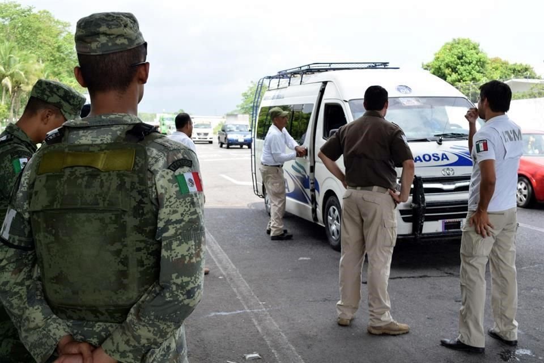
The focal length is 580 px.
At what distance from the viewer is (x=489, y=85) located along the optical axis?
4406 millimetres

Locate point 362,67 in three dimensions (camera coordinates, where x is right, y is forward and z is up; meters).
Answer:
(1.48, 9.48, 1.86)

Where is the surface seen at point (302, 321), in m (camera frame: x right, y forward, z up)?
(0.28, 5.19, -1.25)

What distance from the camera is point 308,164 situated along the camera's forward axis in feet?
27.5

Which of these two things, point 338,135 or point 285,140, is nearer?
point 338,135

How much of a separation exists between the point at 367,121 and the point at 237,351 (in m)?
2.22

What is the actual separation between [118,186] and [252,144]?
30.4ft

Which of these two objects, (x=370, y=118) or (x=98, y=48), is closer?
(x=98, y=48)

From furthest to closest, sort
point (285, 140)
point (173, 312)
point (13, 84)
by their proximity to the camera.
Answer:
point (13, 84) > point (285, 140) > point (173, 312)

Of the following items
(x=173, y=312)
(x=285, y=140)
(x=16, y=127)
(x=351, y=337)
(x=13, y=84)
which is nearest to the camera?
(x=173, y=312)

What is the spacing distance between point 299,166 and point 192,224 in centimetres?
699

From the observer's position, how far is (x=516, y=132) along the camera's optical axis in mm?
4375

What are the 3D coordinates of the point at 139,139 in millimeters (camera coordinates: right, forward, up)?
(-409, 1792, 130)

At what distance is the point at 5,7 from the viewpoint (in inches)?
1967

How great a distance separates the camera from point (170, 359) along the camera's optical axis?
1876 millimetres

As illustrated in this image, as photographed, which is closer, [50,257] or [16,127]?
[50,257]

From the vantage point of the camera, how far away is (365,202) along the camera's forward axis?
4980mm

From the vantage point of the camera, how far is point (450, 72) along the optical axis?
137 ft

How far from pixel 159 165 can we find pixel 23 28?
57.5 m

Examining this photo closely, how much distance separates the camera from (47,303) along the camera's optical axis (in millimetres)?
1892

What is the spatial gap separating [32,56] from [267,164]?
1921 inches

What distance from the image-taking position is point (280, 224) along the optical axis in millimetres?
8820

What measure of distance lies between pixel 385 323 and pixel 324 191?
10.9 ft
